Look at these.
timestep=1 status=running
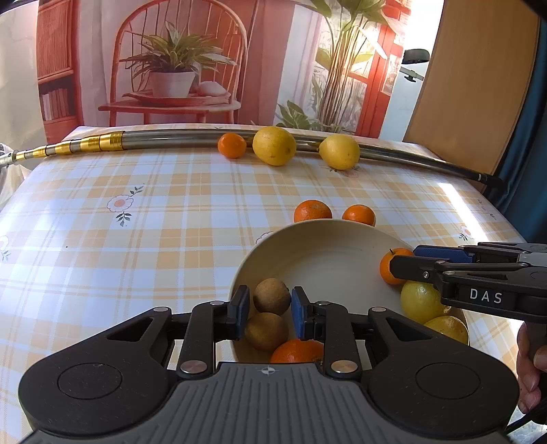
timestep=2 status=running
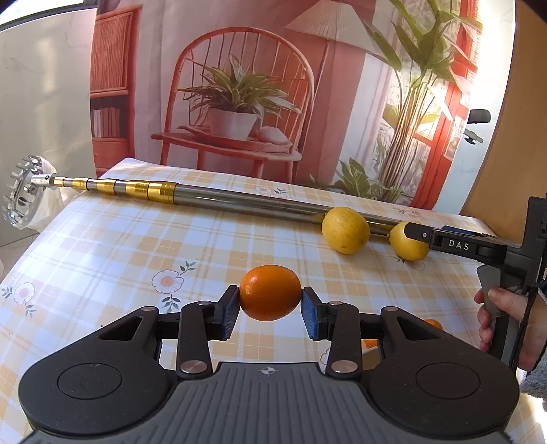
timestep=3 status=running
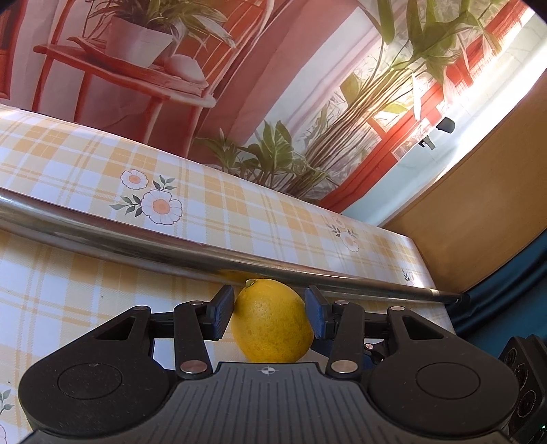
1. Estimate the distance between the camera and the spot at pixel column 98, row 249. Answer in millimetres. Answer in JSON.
{"result_mm": 139}
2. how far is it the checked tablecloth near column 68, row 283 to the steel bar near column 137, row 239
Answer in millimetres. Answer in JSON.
{"result_mm": 57}
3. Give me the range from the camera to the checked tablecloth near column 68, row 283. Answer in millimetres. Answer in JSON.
{"result_mm": 124}
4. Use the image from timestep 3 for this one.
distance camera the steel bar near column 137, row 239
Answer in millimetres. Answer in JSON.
{"result_mm": 149}
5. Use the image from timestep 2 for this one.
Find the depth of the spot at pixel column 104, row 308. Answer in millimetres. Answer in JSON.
{"result_mm": 189}
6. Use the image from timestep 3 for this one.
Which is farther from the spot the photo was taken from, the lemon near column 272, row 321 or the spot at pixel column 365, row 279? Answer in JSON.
{"result": "spot at pixel column 365, row 279"}
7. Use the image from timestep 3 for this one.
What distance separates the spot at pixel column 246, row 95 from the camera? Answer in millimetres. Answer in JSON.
{"result_mm": 486}
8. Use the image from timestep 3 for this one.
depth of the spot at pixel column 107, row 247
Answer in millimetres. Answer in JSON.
{"result_mm": 141}
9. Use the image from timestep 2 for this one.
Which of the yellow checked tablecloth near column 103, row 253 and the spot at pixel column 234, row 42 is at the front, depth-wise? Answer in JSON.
{"result": "yellow checked tablecloth near column 103, row 253"}
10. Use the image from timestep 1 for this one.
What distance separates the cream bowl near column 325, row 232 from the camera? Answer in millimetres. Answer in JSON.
{"result_mm": 227}
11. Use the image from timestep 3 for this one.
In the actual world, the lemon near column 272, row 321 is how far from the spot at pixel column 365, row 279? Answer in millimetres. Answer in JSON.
{"result_mm": 172}
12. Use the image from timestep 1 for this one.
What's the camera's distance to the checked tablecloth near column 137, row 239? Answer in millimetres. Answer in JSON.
{"result_mm": 214}
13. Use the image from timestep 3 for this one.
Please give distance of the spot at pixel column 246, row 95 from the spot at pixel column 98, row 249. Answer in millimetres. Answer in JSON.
{"result_mm": 460}
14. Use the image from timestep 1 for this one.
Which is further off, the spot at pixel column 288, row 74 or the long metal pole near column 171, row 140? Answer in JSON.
{"result": "spot at pixel column 288, row 74"}
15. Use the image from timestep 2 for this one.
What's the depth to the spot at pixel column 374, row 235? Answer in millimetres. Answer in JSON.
{"result_mm": 360}
